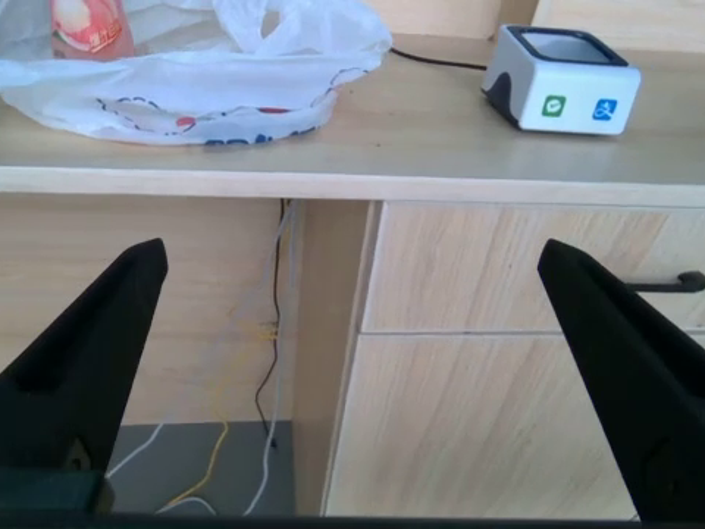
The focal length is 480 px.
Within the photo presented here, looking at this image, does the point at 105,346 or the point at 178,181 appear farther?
the point at 178,181

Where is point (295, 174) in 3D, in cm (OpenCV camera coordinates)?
(-4.0, -6.3, 33.7)

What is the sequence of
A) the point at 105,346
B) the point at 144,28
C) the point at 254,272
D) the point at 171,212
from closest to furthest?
the point at 105,346
the point at 144,28
the point at 171,212
the point at 254,272

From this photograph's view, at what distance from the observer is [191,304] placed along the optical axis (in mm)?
965

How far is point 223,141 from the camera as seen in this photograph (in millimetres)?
346

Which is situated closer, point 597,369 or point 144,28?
point 597,369

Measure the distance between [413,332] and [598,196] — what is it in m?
0.19

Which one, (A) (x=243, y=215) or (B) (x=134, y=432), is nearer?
(A) (x=243, y=215)

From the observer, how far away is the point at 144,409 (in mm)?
1149

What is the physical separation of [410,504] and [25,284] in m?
0.81

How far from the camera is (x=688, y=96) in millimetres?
527

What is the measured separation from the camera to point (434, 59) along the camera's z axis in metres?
0.57

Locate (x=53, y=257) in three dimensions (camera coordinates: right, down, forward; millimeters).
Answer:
(-563, -12, 864)

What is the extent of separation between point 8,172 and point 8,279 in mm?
725

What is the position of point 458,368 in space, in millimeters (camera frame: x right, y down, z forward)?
(105, 103, 483)

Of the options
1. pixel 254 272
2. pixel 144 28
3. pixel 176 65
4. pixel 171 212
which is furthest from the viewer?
pixel 254 272

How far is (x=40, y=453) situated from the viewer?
0.07m

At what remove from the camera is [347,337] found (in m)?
0.46

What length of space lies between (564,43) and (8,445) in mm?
499

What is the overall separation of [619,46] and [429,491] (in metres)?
0.63

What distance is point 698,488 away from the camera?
0.258ft

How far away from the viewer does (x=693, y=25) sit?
66.7 cm

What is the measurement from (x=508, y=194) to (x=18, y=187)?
0.35 meters
